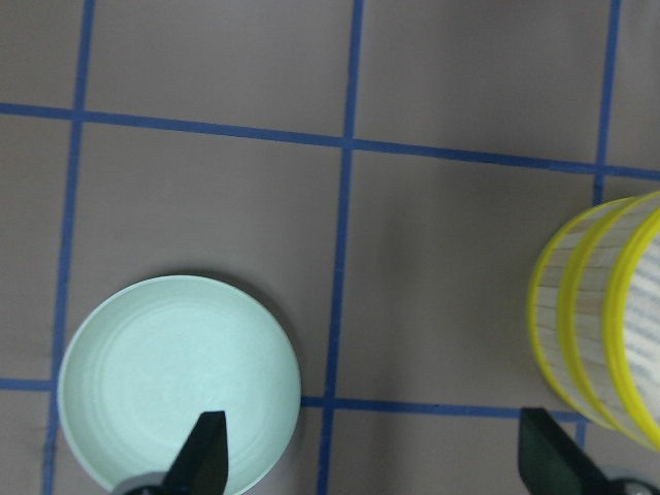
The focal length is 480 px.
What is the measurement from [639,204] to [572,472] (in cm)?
33.2

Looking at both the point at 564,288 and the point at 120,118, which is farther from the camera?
the point at 120,118

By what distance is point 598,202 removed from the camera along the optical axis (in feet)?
1.517

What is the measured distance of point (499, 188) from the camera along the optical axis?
45.6cm

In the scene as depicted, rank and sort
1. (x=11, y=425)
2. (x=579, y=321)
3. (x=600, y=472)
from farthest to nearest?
(x=11, y=425)
(x=579, y=321)
(x=600, y=472)

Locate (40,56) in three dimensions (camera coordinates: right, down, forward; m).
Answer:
(-0.264, -0.172, 0.427)

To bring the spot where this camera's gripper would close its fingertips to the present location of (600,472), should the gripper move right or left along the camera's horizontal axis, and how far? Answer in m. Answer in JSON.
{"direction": "right", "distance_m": 0.052}

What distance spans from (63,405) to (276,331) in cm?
18.8

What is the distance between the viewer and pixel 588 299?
36.3cm

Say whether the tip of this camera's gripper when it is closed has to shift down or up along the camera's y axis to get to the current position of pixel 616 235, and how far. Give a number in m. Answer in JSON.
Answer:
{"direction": "up", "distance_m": 0.067}

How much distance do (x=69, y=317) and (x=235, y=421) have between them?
0.175 m

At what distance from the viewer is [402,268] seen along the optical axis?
44.8 centimetres

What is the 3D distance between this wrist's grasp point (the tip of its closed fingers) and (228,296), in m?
0.281

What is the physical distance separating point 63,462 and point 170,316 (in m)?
0.160

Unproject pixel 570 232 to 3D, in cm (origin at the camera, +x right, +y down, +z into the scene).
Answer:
(21.4, -1.3, 43.1)

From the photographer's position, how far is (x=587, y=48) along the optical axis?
1.523 ft

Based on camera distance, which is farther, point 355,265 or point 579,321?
point 355,265

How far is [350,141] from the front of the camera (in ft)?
1.465

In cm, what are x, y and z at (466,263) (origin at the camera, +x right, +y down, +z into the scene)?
(12.5, 1.6, 45.2)

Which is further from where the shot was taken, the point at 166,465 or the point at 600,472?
the point at 166,465

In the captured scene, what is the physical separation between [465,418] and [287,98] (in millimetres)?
343

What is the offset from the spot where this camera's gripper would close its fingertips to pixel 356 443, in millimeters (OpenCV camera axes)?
(8, 124, 282)

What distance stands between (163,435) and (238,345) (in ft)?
0.341

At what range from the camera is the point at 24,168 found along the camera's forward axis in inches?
16.70

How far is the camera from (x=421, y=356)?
44.8cm

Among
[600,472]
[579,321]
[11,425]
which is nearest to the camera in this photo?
[600,472]

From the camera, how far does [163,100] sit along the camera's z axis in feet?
1.425
